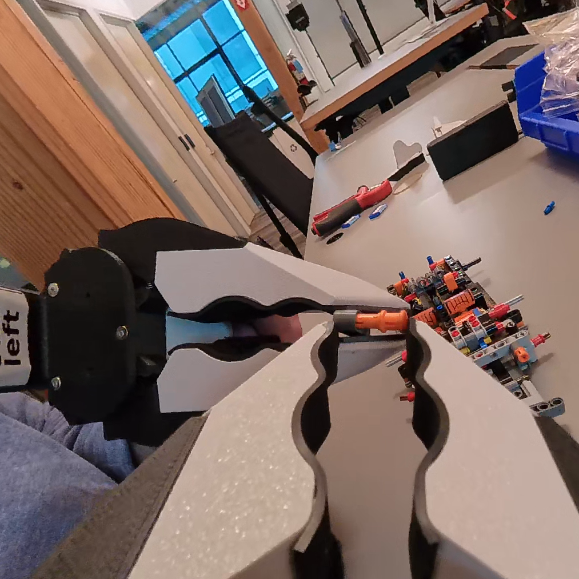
The surface at (360, 384) appears at a camera distance of 15.8 inches.
From the look of it, the surface at (572, 390) is 10.0 inches from the camera.
From where the picture was taken, the surface at (24, 335) is about 8.4 inches away.
The picture puts the surface at (367, 485) at a depth of 11.6 inches.
From the viewpoint of this photo, the surface at (118, 414) is 7.9 inches away.
Relative to the camera, the surface at (498, 373) sits at a depth of 11.7 inches.
